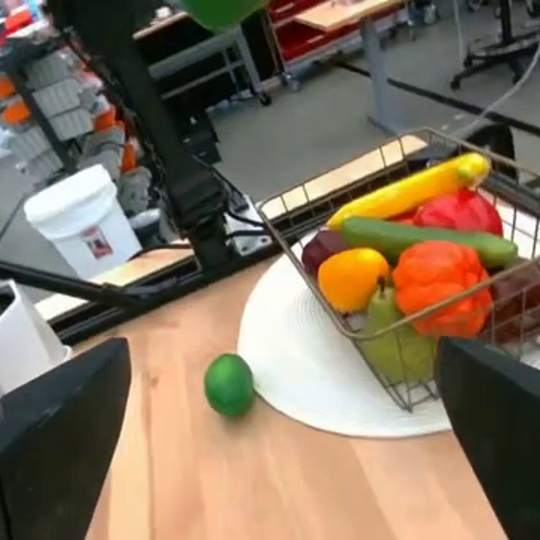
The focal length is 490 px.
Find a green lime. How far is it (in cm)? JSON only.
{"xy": [230, 395], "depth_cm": 46.9}
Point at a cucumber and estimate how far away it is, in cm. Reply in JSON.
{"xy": [380, 234], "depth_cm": 44.7}
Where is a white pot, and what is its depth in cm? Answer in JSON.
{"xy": [17, 350], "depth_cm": 56.9}
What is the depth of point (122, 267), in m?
0.852
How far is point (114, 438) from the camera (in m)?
0.097
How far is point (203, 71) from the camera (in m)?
4.109
